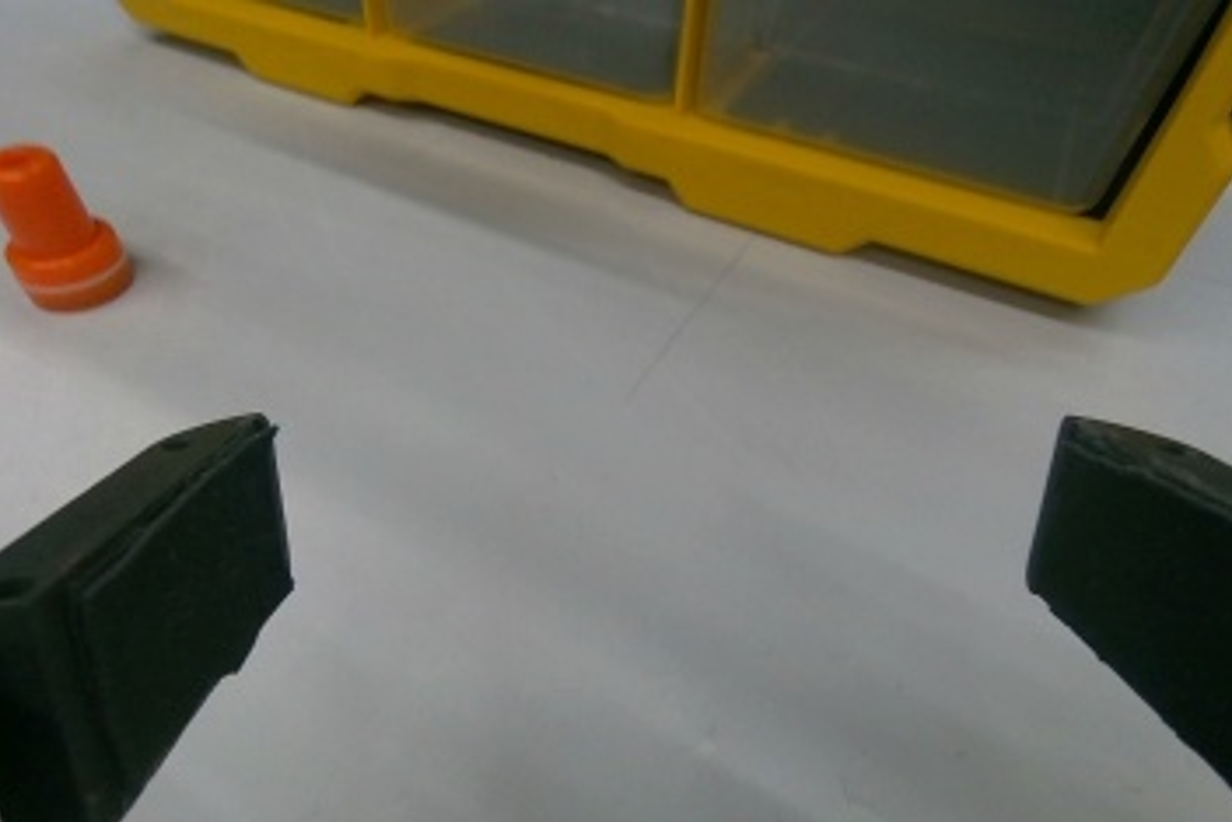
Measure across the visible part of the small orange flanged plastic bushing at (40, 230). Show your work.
True size ~ 2.0 cm
Endpoints: (9, 246), (84, 209)
Size in the image = sqrt((84 - 9)**2 + (246 - 209)**2) = 84 px
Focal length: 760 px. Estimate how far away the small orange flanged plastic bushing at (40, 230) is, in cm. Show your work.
Depth = focal length * true size / size in the image = 760 * 2.0 / 84 = 18.1 cm
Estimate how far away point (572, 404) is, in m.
0.180
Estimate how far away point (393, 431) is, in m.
0.172
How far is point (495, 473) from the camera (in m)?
0.165
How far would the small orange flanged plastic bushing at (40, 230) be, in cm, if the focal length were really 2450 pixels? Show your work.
Depth = focal length * true size / size in the image = 2450 * 2.0 / 84 = 58.3 cm
